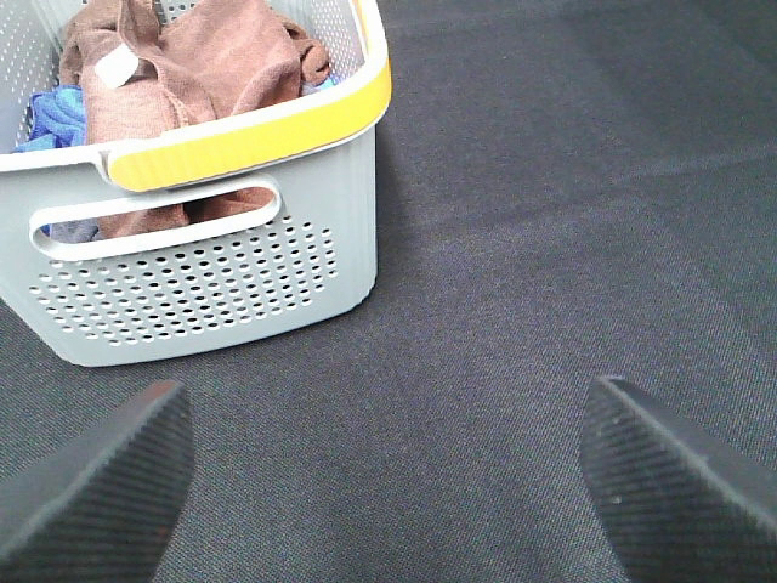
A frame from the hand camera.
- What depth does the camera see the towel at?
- 44.7 centimetres
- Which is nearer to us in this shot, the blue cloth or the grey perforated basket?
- The grey perforated basket
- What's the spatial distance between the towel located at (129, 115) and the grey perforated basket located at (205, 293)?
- 17.0 centimetres
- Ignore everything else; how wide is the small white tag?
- 3.3 centimetres
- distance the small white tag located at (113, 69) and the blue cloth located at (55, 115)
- 5.7 centimetres
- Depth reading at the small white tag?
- 47.4 centimetres
